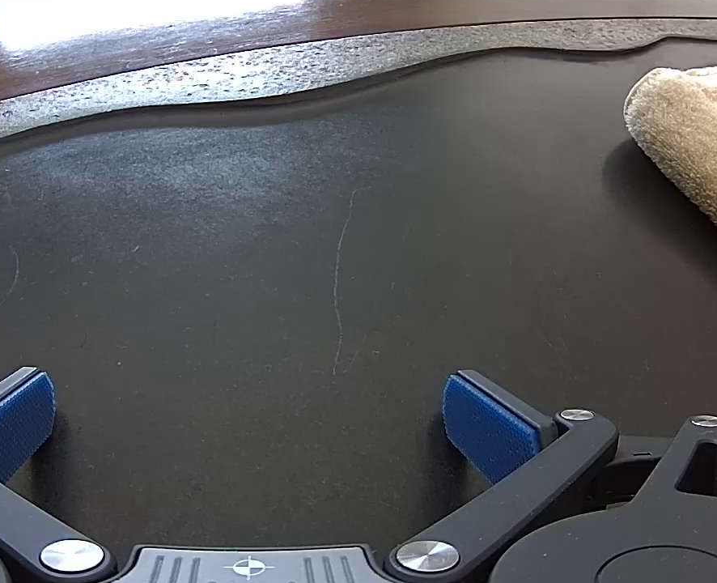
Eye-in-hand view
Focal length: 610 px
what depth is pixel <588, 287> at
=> 7.9 inches or so.
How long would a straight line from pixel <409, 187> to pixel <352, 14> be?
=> About 6.9 inches.
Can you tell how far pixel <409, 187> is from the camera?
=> It's about 8.9 inches away.
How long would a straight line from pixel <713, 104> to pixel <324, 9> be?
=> approx 9.3 inches
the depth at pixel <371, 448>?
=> 5.9 inches, roughly.
